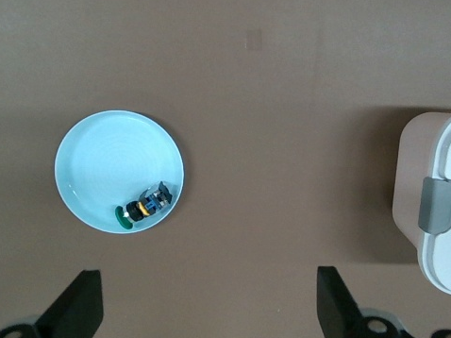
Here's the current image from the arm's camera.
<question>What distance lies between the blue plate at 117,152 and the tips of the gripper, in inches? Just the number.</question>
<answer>16.1</answer>
